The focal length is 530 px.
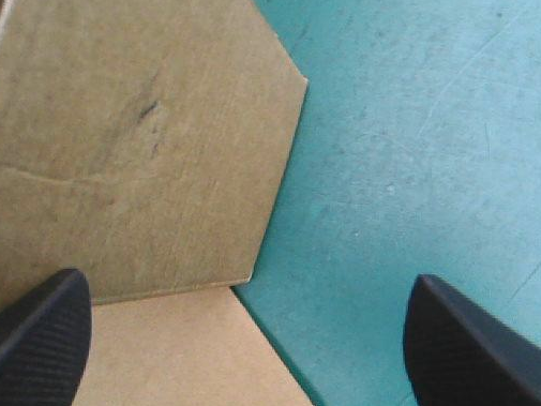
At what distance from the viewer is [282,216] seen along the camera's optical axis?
259 millimetres

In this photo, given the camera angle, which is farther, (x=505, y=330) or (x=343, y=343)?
(x=343, y=343)

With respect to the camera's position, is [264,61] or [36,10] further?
[264,61]

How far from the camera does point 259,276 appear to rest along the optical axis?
259 mm

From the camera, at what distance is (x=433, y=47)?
248 millimetres

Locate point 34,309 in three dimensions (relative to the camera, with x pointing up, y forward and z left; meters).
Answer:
(-0.019, 0.097, 0.043)

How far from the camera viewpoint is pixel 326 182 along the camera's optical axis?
10.03 inches

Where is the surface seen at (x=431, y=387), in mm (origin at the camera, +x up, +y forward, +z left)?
(-37, 112, -32)

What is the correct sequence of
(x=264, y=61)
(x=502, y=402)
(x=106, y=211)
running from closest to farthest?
(x=502, y=402)
(x=106, y=211)
(x=264, y=61)

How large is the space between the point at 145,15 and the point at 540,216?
0.186 meters

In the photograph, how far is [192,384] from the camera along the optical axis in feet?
0.859

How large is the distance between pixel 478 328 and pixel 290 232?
16.2 cm

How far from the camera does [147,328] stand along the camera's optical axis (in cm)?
27.0

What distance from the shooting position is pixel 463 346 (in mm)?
98

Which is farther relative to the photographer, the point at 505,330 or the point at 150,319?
the point at 150,319

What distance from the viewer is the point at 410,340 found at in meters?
0.122

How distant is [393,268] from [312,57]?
0.357ft

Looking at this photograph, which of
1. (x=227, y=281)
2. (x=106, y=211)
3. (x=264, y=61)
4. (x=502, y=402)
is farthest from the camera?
(x=227, y=281)

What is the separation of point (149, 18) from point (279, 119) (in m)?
0.114

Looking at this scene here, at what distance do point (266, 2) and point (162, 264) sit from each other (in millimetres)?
164

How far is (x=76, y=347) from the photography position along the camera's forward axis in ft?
0.372

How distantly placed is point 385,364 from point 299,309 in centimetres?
4.4

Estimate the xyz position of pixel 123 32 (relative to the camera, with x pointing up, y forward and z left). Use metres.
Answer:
(0.038, 0.116, 0.033)
